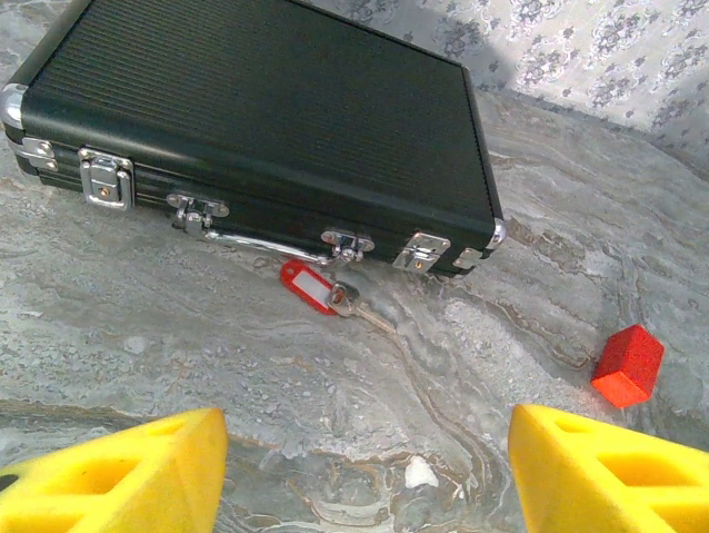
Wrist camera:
- the red block at (628, 365) camera distance: 323 millimeters
- the black case at (255, 121) distance from viewpoint: 263 millimeters
- the red key at (310, 288) depth (from camera): 294 millimeters
- far object the spot at (576, 328) vs the spot at (170, 81): the spot at (576, 328)
- farther object (the spot at (302, 420) | the spot at (585, 287)): the spot at (585, 287)
